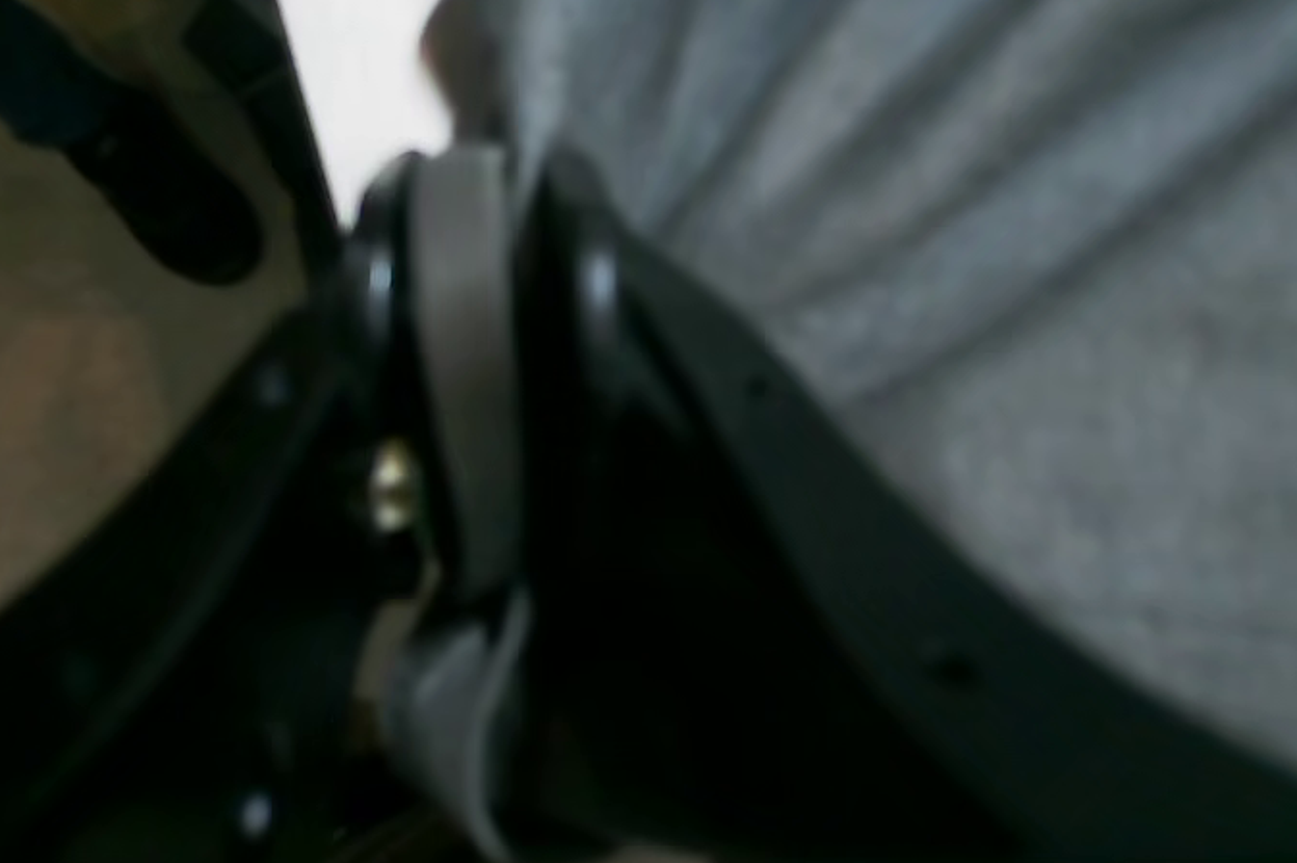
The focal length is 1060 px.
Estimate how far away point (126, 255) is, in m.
1.006
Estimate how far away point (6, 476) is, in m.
0.987
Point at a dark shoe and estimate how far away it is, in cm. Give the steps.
Pixel: (172, 193)
Opposite edges: (109, 129), (246, 276)
Apparent span = √((246 - 109)² + (276 - 129)²) = 201 px
Physical span ≈ 17.1 cm
Distance from the camera = focal length · physical span / apparent span = 1060 · 17.1 / 201 = 90.2 cm
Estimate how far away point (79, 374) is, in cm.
99.2
